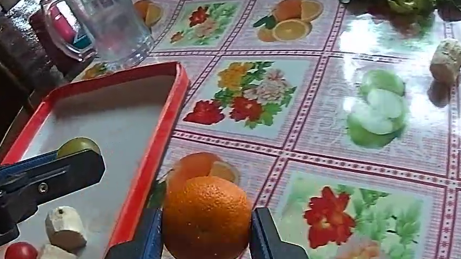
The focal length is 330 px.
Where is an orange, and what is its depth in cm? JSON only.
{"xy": [205, 218], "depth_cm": 11.1}
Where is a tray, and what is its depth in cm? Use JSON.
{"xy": [127, 111], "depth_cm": 35.6}
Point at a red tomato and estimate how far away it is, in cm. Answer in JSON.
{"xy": [22, 254], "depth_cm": 23.0}
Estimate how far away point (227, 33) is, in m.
0.399
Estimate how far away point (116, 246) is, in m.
0.096
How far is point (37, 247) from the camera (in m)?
0.262
